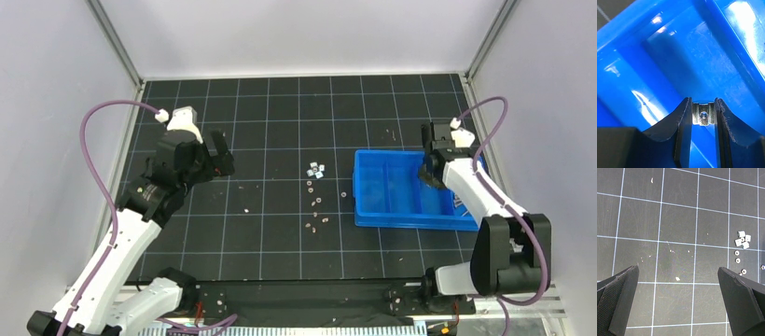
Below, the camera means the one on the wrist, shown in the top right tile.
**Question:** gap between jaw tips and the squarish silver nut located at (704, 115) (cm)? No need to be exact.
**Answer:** Estimated at 1 cm.

